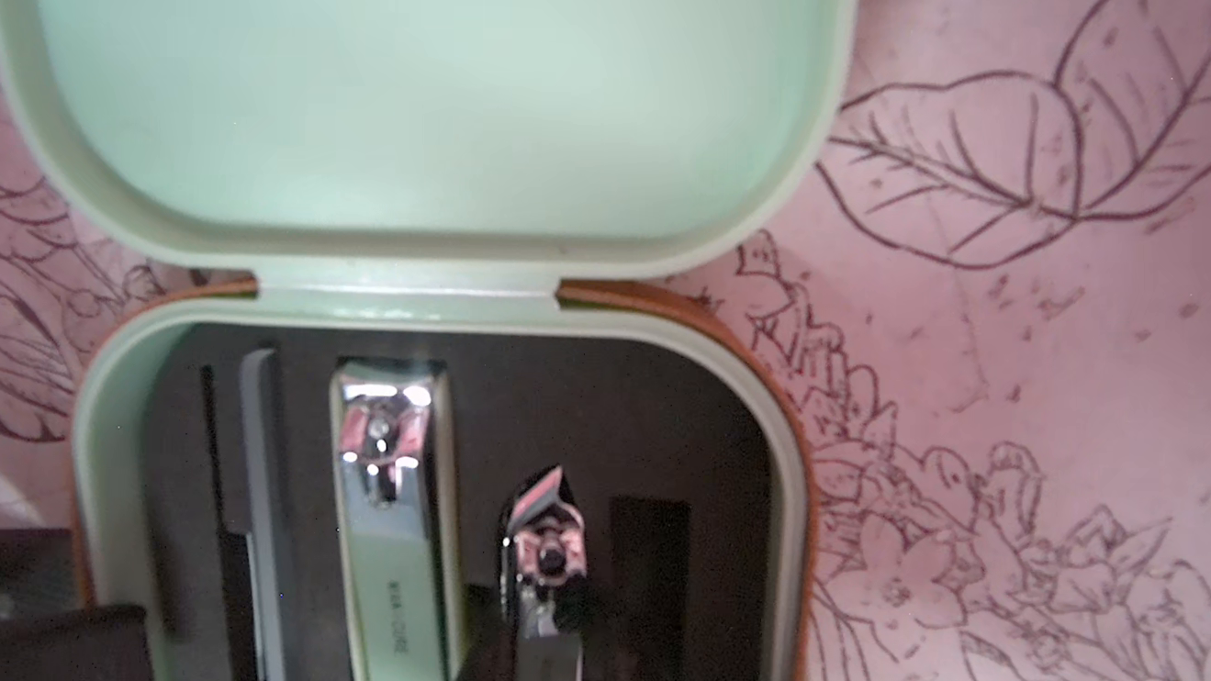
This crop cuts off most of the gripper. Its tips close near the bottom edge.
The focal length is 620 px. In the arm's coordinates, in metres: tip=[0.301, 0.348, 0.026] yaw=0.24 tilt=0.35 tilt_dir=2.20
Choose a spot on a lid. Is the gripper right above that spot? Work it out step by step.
Lid: at (416, 3)
Where the gripper would land: (561, 654)
Gap right in the image ≈ -0.019 m
Gap up in the image ≈ 0.087 m
Image right, in the arm's axes = (cos(yaw), sin(yaw)) = (cos(0.24), sin(0.24)) = (0.971, 0.238)
Image up, in the arm's axes = (-sin(yaw), cos(yaw)) = (-0.238, 0.971)
Move = gap right × image right + gap up × image up = -0.019 × (0.971, 0.238) + 0.087 × (-0.238, 0.971) = (-0.039, 0.080) m
Goal = tip + move = (0.301, 0.348) + (-0.039, 0.080) = (0.262, 0.428) m
Distance to move = √((-0.039)² + 0.080²) = 0.089 m
Lined up (within 0.02 m)? 0.089 ≥ 0.02, so no
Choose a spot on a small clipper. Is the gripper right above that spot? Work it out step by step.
Small clipper: at (549, 583)
Where the gripper would land: (561, 654)
Gap right in the image ≈ -0.002 m
Gap up in the image ≈ 0.012 m
Image right, in the arm's axes = (cos(yaw), sin(yaw)) = (cos(0.24), sin(0.24)) = (0.971, 0.238)
Image up, in the arm's axes = (-sin(yaw), cos(yaw)) = (-0.238, 0.971)
Move = gap right × image right + gap up × image up = -0.002 × (0.971, 0.238) + 0.012 × (-0.238, 0.971) = (-0.005, 0.011) m
Goal = tip + move = (0.301, 0.348) + (-0.005, 0.011) = (0.296, 0.359) m
Distance to move = √((-0.005)² + 0.011²) = 0.012 m
Lined up (within 0.02 m)? 0.012 < 0.02, so yes
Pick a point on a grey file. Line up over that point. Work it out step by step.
Grey file: at (262, 574)
Where the gripper would land: (561, 654)
Gap right in the image ≈ -0.049 m
Gap up in the image ≈ 0.009 m
Image right, in the arm's axes = (cos(yaw), sin(yaw)) = (cos(0.24), sin(0.24)) = (0.971, 0.238)
Image up, in the arm's axes = (-sin(yaw), cos(yaw)) = (-0.238, 0.971)
Move = gap right × image right + gap up × image up = -0.049 × (0.971, 0.238) + 0.009 × (-0.238, 0.971) = (-0.050, -0.003) m
Goal = tip + move = (0.301, 0.348) + (-0.050, -0.003) = (0.251, 0.345) m
Distance to move = √((-0.050)² + (-0.003)²) = 0.050 m
Lined up before the move (within 0.02 m)? 0.050 ≥ 0.02, so no
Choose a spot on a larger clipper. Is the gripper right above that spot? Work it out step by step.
Larger clipper: at (390, 555)
Where the gripper would land: (561, 654)
Gap right in the image ≈ -0.026 m
Gap up in the image ≈ 0.015 m
Image right, in the arm's axes = (cos(yaw), sin(yaw)) = (cos(0.24), sin(0.24)) = (0.971, 0.238)
Image up, in the arm's axes = (-sin(yaw), cos(yaw)) = (-0.238, 0.971)
Move = gap right × image right + gap up × image up = -0.026 × (0.971, 0.238) + 0.015 × (-0.238, 0.971) = (-0.029, 0.008) m
Goal = tip + move = (0.301, 0.348) + (-0.029, 0.008) = (0.272, 0.356) m
Distance to move = √((-0.029)² + 0.008²) = 0.030 m
Lined up (within 0.02 m)? 0.030 ≥ 0.02, so no
